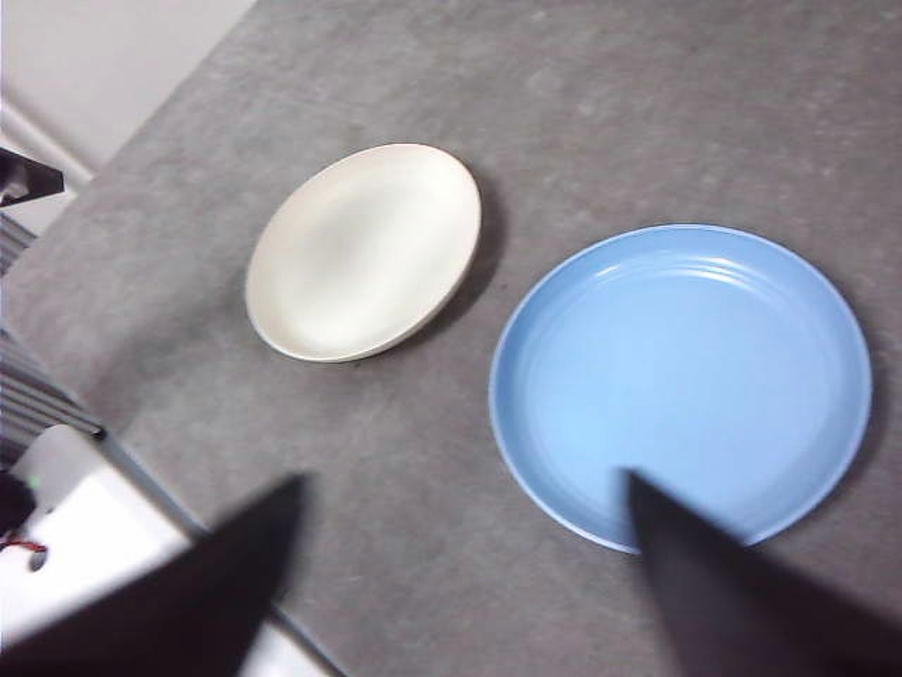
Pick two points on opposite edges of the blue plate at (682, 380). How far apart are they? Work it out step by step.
Actual span ≈ 19.9 cm
Edges: (490, 400), (871, 372)
Apparent span = sqrt((871 - 490)^2 + (400 - 372)^2) = 382 px
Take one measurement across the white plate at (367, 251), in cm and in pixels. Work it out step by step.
Actual span ≈ 20.1 cm
Edges: (272, 346), (458, 160)
Apparent span = sqrt((458 - 272)^2 + (346 - 160)^2) = 263 px
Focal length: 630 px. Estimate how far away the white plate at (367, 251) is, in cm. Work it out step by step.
Distance from the camera = focal length * actual span / apparent span = 630 * 20.1 / 263 = 48.1 cm
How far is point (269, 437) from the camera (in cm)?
46.5
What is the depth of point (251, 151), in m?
0.65
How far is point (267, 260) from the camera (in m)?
0.53
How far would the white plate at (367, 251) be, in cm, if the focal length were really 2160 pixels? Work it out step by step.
Distance from the camera = focal length * actual span / apparent span = 2160 * 20.1 / 263 = 165.1 cm
